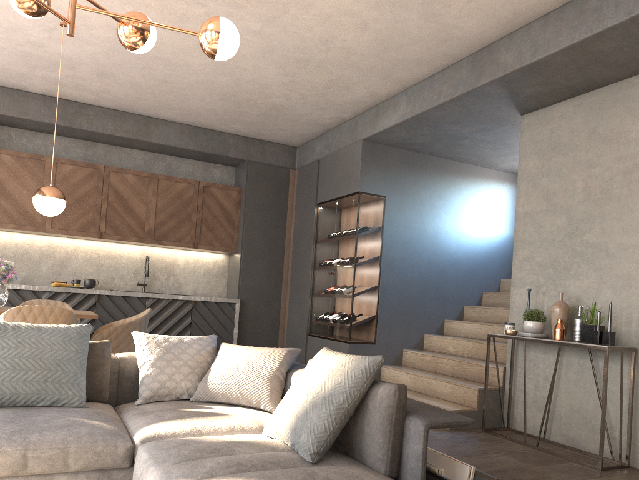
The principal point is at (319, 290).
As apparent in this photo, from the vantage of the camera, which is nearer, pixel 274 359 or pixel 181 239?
pixel 274 359

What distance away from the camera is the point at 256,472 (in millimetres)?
1900

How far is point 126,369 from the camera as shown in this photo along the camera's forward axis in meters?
3.17

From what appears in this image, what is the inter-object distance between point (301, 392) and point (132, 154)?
5602 millimetres

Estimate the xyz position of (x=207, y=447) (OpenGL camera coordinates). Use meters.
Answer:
(-0.44, -0.62, -2.16)

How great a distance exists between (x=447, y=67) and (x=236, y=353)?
3.15 metres

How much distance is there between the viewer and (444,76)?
4725 millimetres

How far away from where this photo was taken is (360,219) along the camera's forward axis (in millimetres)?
5915

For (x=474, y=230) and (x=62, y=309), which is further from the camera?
(x=474, y=230)

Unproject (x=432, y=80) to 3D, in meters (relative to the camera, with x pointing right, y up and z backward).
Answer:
(1.00, 1.85, -4.88)

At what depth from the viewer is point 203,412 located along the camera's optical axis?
2.79m

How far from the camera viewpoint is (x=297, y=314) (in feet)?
23.0

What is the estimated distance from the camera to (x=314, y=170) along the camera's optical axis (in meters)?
6.87

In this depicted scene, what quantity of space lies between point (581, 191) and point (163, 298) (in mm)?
4601

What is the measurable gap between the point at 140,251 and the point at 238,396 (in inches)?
179

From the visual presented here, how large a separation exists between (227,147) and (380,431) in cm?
564

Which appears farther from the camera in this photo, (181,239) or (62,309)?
(181,239)

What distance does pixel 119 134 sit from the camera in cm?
643

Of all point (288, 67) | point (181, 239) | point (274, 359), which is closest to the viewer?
point (274, 359)

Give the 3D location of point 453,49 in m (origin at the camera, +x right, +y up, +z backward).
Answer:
(1.07, 1.91, -4.39)

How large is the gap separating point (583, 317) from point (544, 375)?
696 millimetres

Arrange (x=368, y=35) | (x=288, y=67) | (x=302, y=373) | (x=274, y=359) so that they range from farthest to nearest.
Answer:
(x=288, y=67) > (x=368, y=35) > (x=274, y=359) > (x=302, y=373)

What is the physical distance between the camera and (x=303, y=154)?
7.27 m
